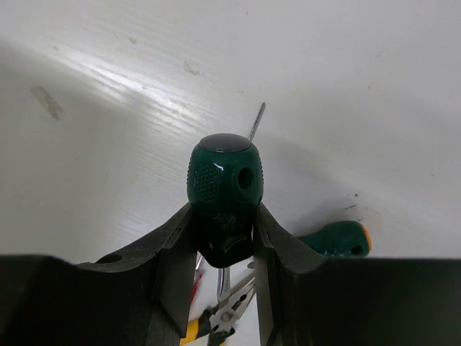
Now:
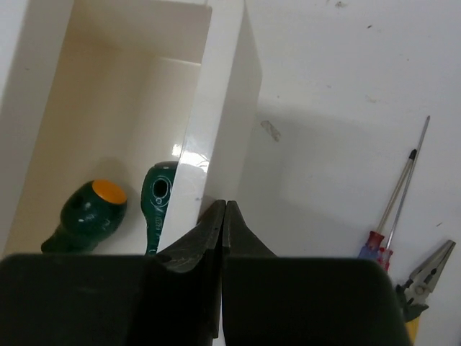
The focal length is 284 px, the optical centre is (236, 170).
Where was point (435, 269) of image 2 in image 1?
[245, 296]
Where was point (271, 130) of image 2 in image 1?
[48, 102]
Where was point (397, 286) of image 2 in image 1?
[206, 311]
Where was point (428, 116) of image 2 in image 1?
[263, 104]
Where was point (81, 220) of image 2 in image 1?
out of view
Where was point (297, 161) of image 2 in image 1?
[87, 153]
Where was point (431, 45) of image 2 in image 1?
out of view
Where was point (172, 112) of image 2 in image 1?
out of view
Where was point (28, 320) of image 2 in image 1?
on the gripper
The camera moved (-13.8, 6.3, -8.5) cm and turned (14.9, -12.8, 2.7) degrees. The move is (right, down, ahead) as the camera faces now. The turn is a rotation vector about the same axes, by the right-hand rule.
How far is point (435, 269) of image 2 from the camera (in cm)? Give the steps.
Same point in image 1: (245, 296)
Lens distortion: small
Corrected for the turn = (245, 296) rotated by (-14.9, 12.8, -2.7) degrees = (327, 404)
Parallax in y = 404 − 269 = 135 px
Pixels from centre = 404 − 170 = 234 px
Depth = (focal length × move down − pixels from centre × move ahead) ÷ parallax = (284 × 6.3 − 234 × (-8.5)) ÷ 135 = (1789.2 − (-1989)) ÷ 135 = 3778.2 ÷ 135 = 28.0 cm
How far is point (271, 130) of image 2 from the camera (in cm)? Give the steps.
Same point in image 1: (48, 102)
Lens distortion: small
Corrected for the turn = (48, 102) rotated by (-14.9, 12.8, -2.7) degrees = (131, 187)
Parallax in x = 131 − 271 = -140 px
Pixels from centre = 131 − 236 = -105 px
Depth = (focal length × move right − pixels from centre × move ahead) ÷ parallax = (284 × (-13.8) − (-105) × (-8.5)) ÷ (-140) = (-3919.2 − 892.5) ÷ (-140) = -4811.7 ÷ (-140) = 34.4 cm
